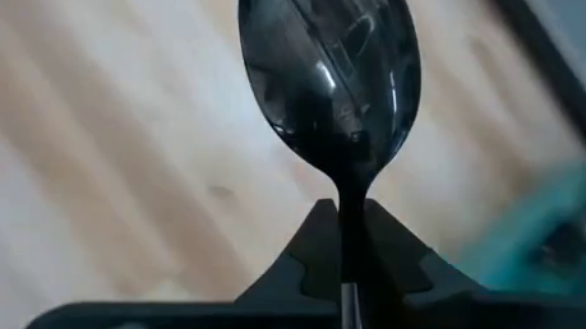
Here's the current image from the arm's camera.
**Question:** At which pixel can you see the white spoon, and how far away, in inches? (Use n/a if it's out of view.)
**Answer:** n/a

**Question:** The spot at pixel (254,184) is how far from the camera?
**Answer:** 13.0 inches

**Question:** Where in the image do you see a black spoon, and how far from the camera (in inches)? (Use n/a if it's out of view.)
**Answer:** (331,58), 3.8 inches

